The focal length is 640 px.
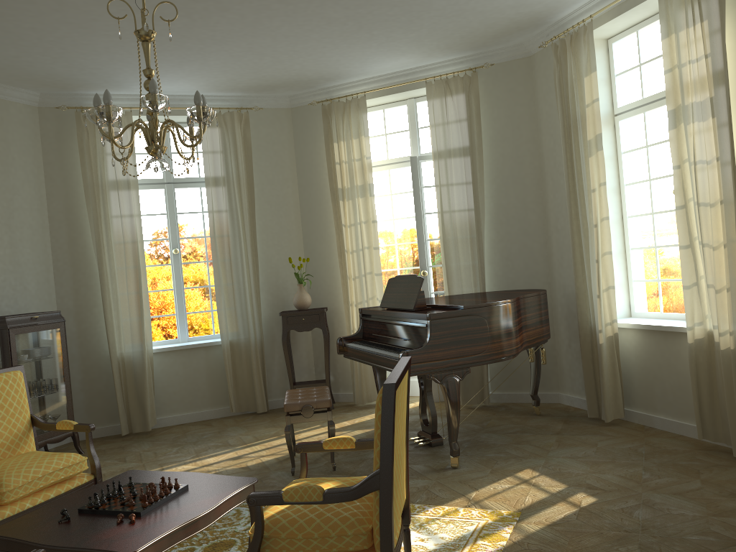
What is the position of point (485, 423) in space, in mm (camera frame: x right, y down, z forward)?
(1081, 1359, 5865)

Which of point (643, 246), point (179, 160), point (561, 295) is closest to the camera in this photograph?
point (643, 246)

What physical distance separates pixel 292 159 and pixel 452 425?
409 cm

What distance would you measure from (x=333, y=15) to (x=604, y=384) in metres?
3.81

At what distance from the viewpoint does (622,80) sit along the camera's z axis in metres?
5.69

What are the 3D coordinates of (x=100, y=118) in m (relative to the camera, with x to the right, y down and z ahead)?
(-1.29, -0.76, 3.07)

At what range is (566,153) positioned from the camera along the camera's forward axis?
5678 mm

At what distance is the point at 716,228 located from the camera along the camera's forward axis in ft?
14.2

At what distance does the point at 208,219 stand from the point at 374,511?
222 inches

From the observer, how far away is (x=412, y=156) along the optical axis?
23.7 feet

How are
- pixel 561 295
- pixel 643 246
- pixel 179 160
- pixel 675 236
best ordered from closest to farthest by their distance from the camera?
1. pixel 675 236
2. pixel 643 246
3. pixel 561 295
4. pixel 179 160

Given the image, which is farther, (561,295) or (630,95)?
(561,295)

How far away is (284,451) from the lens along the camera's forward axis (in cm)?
553

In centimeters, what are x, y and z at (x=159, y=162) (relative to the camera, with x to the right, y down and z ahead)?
(-110, -60, 337)

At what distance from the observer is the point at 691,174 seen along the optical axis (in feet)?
14.8

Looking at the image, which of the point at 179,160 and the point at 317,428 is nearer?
the point at 317,428

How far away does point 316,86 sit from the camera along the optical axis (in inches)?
281

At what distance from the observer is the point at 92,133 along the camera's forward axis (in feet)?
21.7

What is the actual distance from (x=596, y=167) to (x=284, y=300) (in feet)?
12.4

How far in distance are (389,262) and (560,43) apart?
2989mm

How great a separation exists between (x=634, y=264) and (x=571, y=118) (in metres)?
1.43

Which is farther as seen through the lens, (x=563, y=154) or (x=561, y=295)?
(x=561, y=295)

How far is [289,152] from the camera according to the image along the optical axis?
24.7 feet
